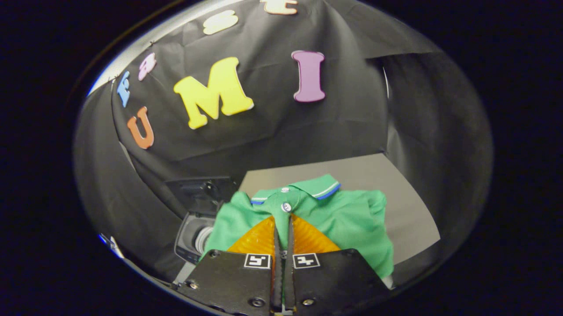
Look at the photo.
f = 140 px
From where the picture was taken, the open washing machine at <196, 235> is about 46.7 cm away.
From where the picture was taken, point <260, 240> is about 9.3 cm away.
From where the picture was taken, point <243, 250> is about 7.6 cm away.
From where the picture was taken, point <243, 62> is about 43.9 cm away.
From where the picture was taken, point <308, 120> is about 60.0 cm away.
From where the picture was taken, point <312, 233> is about 10.4 cm away.
